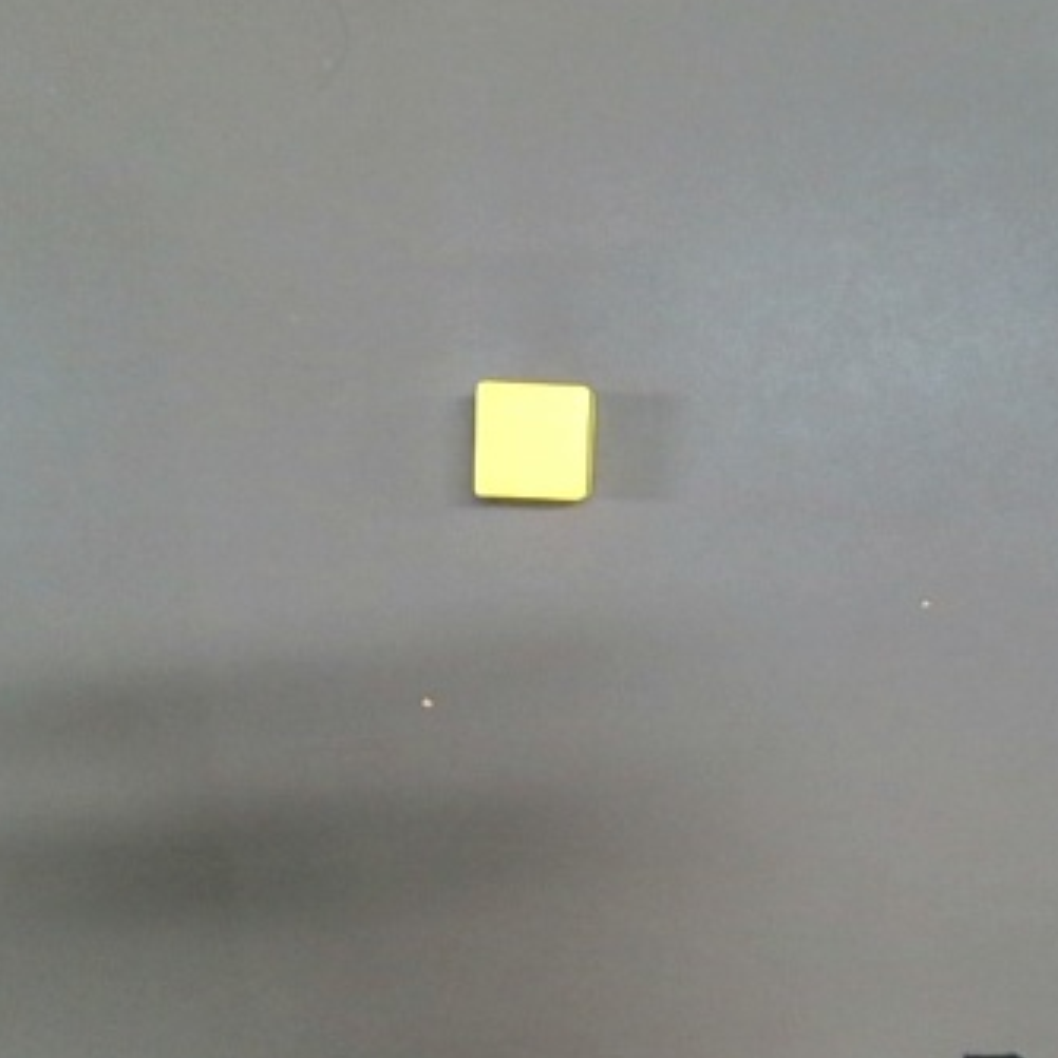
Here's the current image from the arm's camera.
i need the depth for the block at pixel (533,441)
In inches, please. The depth is 20.8 inches.
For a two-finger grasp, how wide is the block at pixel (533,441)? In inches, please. Roughly 2.1 inches.
